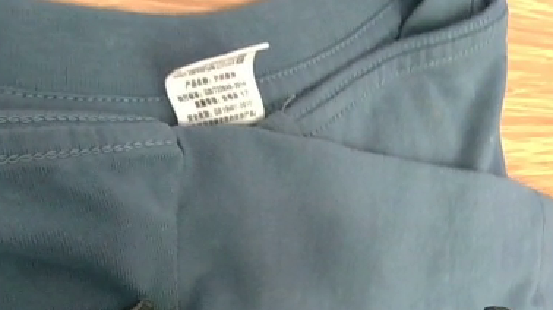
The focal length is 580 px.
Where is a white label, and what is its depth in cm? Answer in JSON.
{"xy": [212, 91], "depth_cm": 15.2}
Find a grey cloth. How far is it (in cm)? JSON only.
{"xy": [321, 250], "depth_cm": 17.3}
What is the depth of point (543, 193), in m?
0.258
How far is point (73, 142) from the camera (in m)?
0.131
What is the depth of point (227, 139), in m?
0.154
